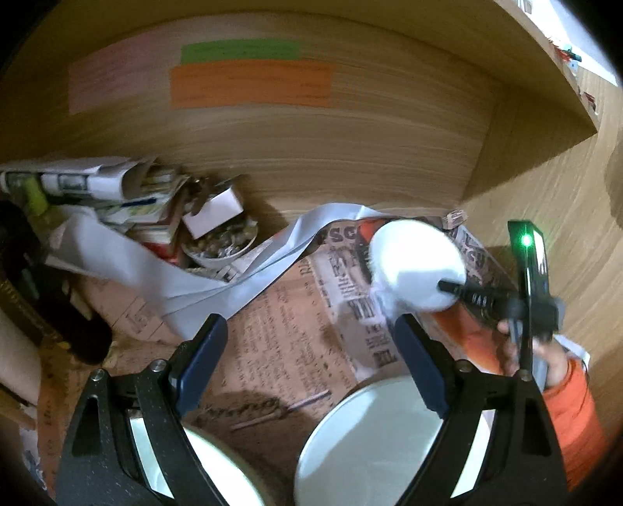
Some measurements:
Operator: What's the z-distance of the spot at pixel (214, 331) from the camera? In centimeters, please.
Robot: I'd say 9.6 centimeters.
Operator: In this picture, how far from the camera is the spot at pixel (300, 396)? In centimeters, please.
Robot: Roughly 20.4 centimeters.
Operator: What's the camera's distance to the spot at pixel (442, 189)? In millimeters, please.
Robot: Depth: 418 millimeters.
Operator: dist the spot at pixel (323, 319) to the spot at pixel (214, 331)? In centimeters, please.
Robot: Looks like 19.8 centimeters.
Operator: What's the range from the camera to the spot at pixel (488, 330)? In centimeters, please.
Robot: 27.0 centimeters.
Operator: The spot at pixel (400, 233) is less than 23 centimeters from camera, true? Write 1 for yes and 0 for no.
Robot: 0
